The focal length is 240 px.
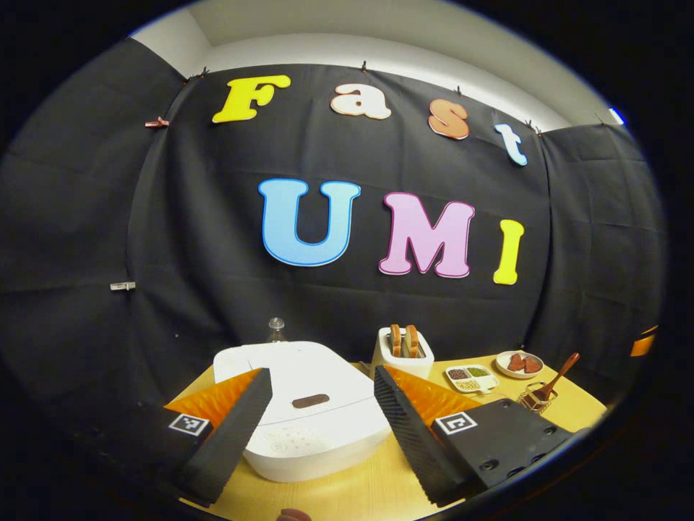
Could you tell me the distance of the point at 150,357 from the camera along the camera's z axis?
587 millimetres

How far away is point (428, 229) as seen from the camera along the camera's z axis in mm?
768

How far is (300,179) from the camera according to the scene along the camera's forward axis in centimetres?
71.7

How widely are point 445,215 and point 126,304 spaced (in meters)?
1.224

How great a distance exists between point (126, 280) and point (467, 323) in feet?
4.336

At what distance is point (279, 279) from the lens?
0.727 metres

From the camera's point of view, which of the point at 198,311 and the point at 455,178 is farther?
the point at 455,178

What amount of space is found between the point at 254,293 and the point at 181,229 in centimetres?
38.1

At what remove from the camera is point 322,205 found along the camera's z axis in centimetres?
73.2

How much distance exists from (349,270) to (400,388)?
64.6 centimetres

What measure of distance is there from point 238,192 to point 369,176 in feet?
1.484

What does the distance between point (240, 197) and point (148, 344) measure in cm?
74.7

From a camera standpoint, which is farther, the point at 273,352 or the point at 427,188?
the point at 427,188

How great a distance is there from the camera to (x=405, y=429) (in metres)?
0.076

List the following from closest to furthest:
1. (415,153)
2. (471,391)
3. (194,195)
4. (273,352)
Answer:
1. (273,352)
2. (471,391)
3. (194,195)
4. (415,153)

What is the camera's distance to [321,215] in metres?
0.734

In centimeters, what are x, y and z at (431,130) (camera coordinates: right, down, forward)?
(35.6, -58.1, 74.5)

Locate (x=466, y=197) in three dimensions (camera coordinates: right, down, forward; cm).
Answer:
(46.5, -26.8, 77.4)

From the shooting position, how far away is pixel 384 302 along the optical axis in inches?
30.24

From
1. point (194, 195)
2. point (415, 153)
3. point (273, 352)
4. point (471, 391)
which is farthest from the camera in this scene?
point (415, 153)

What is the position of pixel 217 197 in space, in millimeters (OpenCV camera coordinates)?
(-443, -252, 684)

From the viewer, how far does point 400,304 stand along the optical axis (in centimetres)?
77.3

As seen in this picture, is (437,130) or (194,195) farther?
(437,130)
